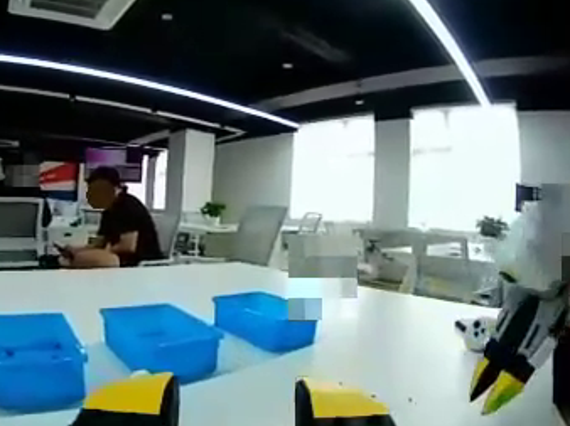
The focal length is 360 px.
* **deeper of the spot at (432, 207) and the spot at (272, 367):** the spot at (432, 207)
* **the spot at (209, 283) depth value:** 1.0 m
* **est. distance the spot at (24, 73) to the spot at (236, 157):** 3.6 m
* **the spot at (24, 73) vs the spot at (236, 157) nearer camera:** the spot at (24, 73)
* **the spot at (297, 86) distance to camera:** 4.6 m
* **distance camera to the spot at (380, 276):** 4.4 m
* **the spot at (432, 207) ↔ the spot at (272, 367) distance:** 4.7 m
